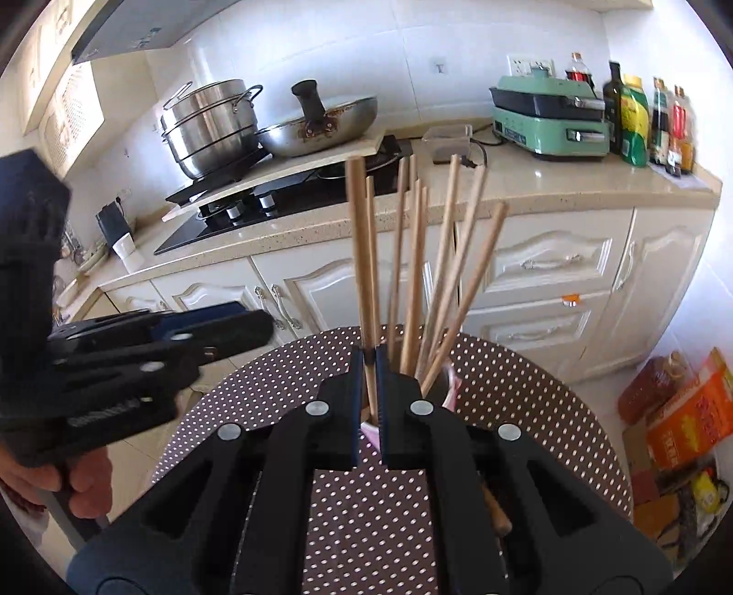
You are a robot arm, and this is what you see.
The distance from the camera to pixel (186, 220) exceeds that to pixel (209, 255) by 26.8cm.
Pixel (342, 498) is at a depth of 21.1cm.
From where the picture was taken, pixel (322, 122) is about 49.0cm away.
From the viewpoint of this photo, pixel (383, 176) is 56.6cm away.
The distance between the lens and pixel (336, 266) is 53.4cm.
